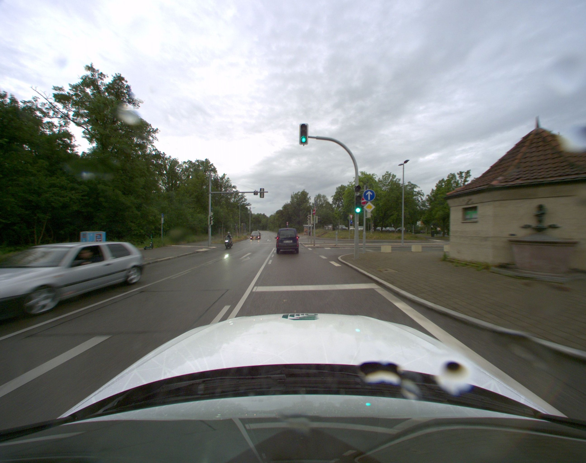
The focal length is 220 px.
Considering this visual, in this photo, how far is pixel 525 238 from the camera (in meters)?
6.49

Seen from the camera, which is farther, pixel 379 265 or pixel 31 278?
pixel 379 265

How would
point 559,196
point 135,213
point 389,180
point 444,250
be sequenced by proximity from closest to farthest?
point 559,196, point 444,250, point 135,213, point 389,180

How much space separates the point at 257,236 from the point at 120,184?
22.2 meters

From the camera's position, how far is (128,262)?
667 cm

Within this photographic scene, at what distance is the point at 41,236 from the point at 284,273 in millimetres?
22538

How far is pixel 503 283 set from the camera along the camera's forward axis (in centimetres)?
520

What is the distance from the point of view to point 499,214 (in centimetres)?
693

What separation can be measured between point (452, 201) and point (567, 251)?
359 cm

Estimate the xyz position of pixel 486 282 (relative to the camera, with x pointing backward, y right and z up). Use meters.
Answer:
(-5.41, 4.68, -1.27)

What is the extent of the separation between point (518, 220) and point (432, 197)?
3222cm

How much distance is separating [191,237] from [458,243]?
29721 mm

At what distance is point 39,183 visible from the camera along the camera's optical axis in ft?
53.7

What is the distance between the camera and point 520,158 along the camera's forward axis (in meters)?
7.41

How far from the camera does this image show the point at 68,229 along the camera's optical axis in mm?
18987

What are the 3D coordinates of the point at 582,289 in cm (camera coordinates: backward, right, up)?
(-465, 607, -124)

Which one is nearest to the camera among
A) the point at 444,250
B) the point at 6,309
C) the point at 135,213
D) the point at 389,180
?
the point at 6,309

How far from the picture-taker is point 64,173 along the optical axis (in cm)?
2087

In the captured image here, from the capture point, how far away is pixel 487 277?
5.88 meters

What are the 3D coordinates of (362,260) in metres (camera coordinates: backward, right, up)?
(-10.35, 3.10, -1.40)

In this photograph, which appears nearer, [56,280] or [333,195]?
[56,280]

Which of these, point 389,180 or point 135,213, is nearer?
point 135,213

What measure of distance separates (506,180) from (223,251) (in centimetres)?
1703
